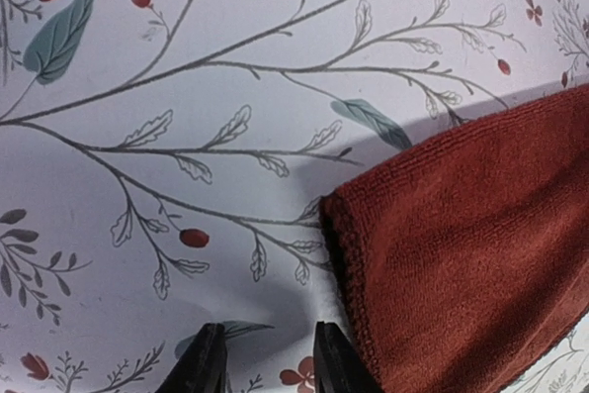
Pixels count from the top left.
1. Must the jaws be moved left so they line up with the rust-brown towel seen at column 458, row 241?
No.
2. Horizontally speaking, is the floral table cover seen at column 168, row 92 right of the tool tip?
No.
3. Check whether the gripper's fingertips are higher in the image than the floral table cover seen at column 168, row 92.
No.
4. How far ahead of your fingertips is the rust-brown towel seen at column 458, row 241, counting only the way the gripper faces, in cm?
1.7 cm.
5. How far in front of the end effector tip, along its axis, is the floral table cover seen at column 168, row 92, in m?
0.026 m.
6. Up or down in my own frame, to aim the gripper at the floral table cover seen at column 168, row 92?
Up.
